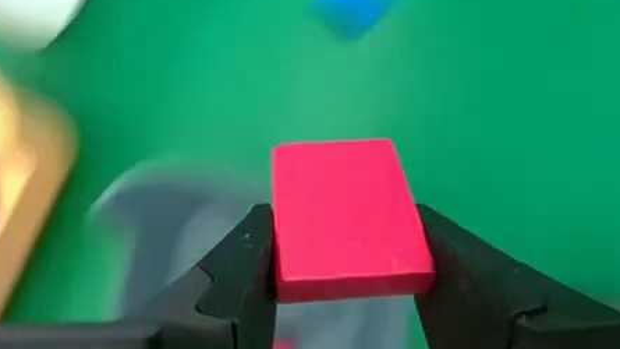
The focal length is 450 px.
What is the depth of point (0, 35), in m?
0.322
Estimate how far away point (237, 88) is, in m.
0.293
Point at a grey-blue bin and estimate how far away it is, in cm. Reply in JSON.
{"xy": [170, 219], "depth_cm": 26.9}
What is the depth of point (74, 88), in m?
0.309
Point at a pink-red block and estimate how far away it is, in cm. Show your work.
Location: (353, 219)
Edges: (273, 223), (419, 215)
Apparent size = sqrt((419 - 273)^2 + (223 - 215)^2) = 146 px
Real size: about 2.9 cm
Depth = focal length * real size / apparent size = 450 * 2.9 / 146 = 8.9 cm
